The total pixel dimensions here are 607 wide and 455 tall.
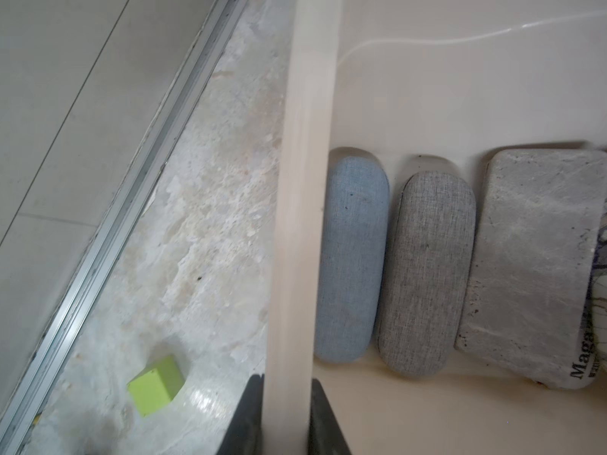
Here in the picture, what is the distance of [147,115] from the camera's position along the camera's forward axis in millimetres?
267

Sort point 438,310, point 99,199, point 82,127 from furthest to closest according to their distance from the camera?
point 99,199, point 82,127, point 438,310

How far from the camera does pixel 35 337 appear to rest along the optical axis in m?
0.233

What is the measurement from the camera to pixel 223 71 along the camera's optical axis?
9.94 inches

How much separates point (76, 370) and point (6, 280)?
98 mm

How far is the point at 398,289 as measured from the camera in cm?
17.4

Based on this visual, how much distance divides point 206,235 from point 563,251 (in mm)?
263

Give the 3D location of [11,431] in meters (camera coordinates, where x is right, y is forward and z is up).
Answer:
(-0.288, 0.213, -0.188)

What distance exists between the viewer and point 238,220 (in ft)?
0.786

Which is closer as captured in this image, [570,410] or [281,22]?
[570,410]

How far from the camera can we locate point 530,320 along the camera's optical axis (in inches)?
6.99

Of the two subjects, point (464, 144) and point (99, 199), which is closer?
point (464, 144)

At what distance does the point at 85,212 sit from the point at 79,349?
0.128 m

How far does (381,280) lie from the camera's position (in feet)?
0.593

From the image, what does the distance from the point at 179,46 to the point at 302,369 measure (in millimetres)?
330

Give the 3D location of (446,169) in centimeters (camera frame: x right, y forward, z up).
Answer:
(10.2, 19.7, 3.8)

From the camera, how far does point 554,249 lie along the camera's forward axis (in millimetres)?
177
